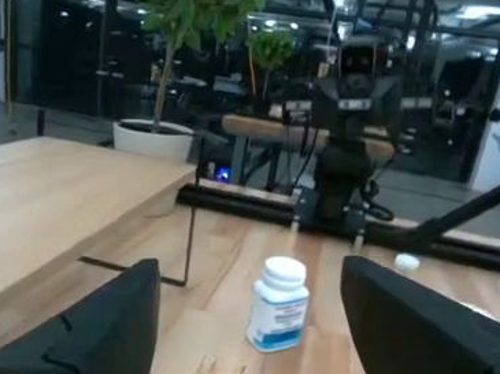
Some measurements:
the white bottle near (277, 319) approach depth from the jaw tips	10.1 in
the white bottle near (277, 319) sideways correction	right by 2.0 in
gripper approach distance the larger white cap near (282, 269)	10.8 in
L/R of the larger white cap near (282, 269) w.r.t. gripper	right
